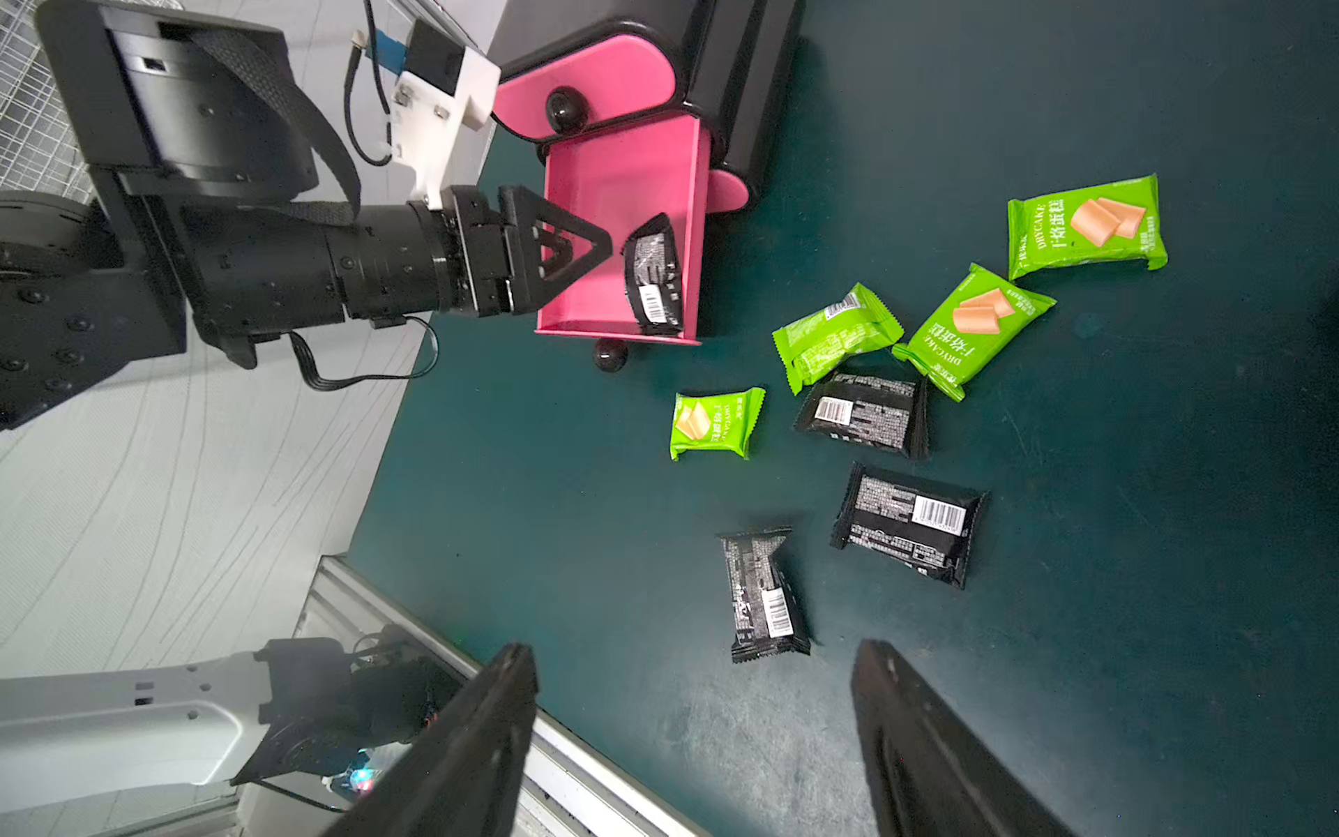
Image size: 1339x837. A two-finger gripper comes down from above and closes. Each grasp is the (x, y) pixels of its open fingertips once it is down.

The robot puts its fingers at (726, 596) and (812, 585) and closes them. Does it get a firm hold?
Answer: Yes

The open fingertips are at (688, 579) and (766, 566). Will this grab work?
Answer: No

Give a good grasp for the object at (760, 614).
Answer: [[722, 609], [806, 567]]

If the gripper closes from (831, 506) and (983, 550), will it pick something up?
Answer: Yes

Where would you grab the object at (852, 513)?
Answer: [[888, 578], [914, 474]]

